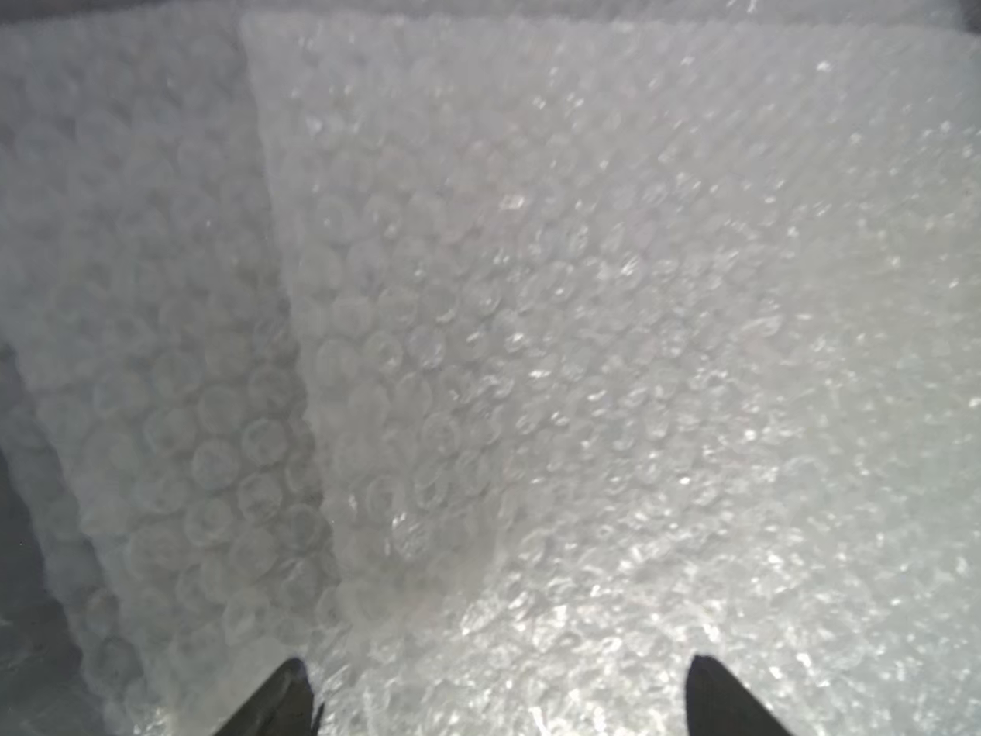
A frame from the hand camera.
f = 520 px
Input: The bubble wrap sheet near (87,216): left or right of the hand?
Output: Hmm, left.
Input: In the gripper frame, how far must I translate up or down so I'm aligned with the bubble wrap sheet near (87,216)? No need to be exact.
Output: Move the gripper 0.07 m up.
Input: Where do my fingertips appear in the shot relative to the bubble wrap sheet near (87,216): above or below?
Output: The fingertips appear below the bubble wrap sheet near (87,216) in the shot.
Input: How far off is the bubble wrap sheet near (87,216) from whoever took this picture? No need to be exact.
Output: Roughly 0.11 m from the viewpoint.
